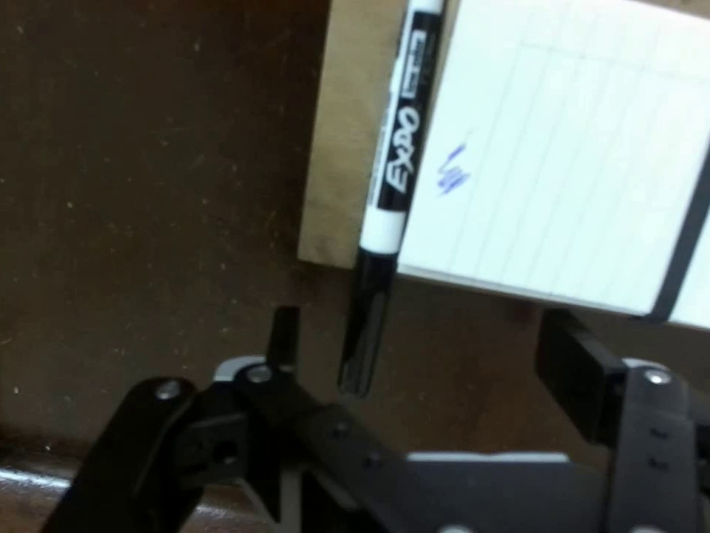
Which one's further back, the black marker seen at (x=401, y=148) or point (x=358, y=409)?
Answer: Of the black marker seen at (x=401, y=148) and point (x=358, y=409), the one sitting further away is point (x=358, y=409).
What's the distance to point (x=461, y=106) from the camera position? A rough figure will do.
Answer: The distance from the camera to point (x=461, y=106) is 13 cm.
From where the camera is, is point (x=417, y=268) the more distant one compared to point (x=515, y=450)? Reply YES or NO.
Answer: NO.
